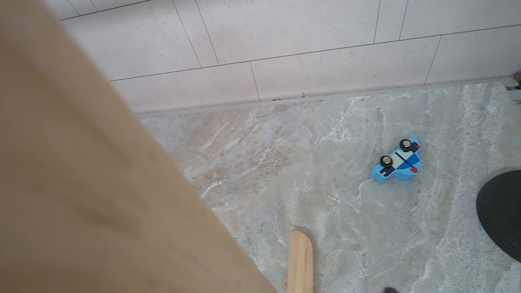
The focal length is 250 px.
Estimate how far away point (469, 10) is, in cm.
36.5
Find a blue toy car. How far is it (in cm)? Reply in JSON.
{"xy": [400, 166], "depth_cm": 34.5}
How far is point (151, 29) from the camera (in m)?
0.419
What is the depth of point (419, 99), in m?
0.420
